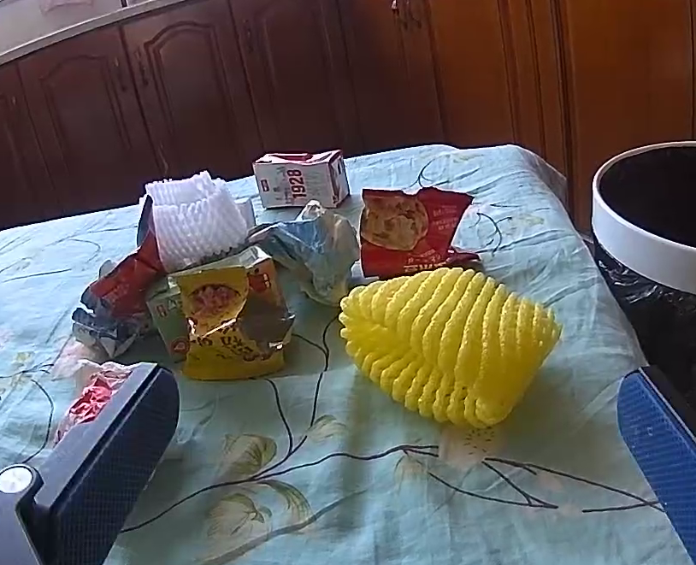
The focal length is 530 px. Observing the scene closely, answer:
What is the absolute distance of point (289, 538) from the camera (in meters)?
0.207

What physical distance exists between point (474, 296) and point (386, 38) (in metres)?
1.348

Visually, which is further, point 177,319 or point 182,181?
point 182,181

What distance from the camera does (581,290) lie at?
302 mm

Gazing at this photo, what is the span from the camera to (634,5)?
0.648m

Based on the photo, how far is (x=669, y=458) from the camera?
0.262ft

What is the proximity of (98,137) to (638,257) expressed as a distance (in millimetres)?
1602

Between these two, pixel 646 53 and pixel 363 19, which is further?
pixel 363 19

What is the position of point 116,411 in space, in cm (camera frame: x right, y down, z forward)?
(-4.7, 2.7, 9.8)

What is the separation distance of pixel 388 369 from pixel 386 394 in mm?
19

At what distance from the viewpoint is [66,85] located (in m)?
1.381

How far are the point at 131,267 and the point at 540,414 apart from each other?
0.847 feet

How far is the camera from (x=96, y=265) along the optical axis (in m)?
0.496

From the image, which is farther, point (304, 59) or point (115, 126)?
point (304, 59)

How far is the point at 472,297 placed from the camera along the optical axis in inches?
10.19

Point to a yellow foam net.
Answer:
[444,343]

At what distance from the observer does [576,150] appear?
3.054 feet

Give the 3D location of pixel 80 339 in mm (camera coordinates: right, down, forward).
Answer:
(-197, 47, 353)
